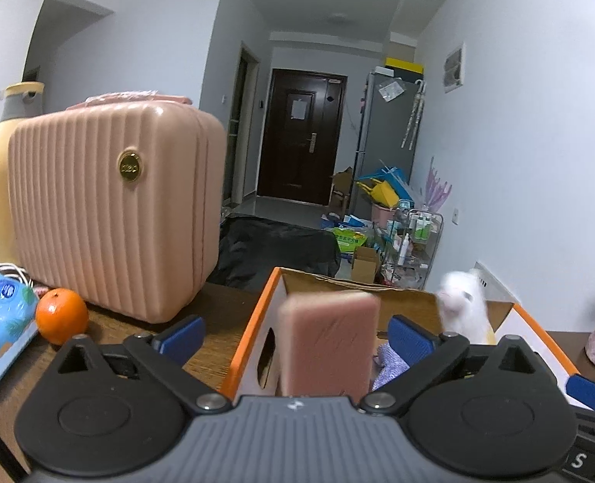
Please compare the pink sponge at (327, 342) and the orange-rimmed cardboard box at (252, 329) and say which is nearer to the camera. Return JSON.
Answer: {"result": "pink sponge"}
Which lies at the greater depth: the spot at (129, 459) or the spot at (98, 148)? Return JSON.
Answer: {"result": "spot at (98, 148)"}
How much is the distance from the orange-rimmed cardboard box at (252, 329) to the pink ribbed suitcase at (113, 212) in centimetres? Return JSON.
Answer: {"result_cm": 17.1}
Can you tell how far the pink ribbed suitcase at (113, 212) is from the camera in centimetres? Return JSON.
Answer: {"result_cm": 23.3}
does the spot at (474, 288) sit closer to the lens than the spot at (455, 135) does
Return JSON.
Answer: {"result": true}
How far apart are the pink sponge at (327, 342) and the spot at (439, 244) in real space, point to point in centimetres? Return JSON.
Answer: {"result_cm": 184.7}
